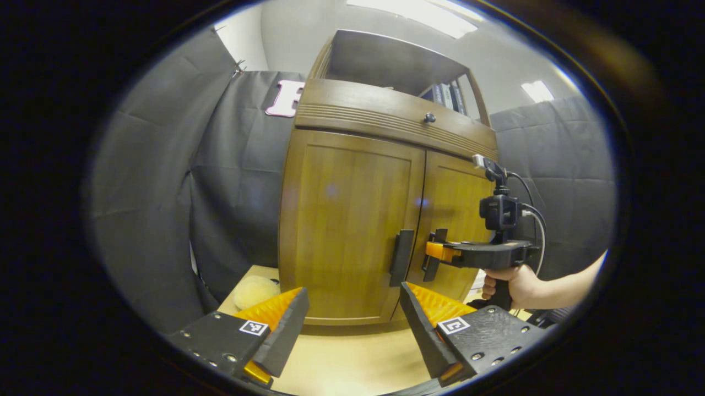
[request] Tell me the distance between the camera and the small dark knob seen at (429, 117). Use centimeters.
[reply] 34.1 centimeters.
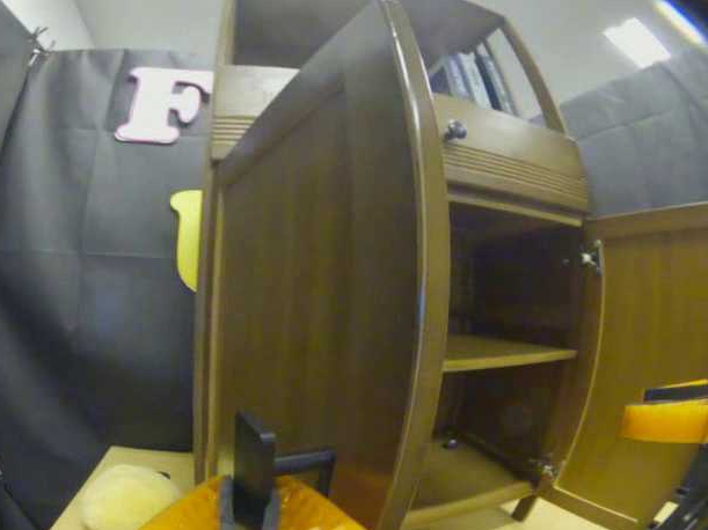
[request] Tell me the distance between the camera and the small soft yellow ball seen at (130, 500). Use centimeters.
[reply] 40.2 centimeters.
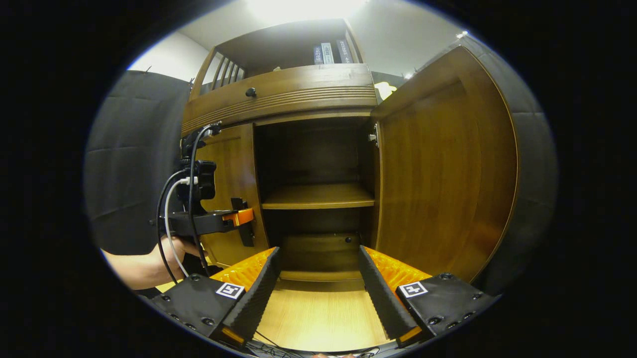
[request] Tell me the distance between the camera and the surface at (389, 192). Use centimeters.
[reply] 24.7 centimeters.
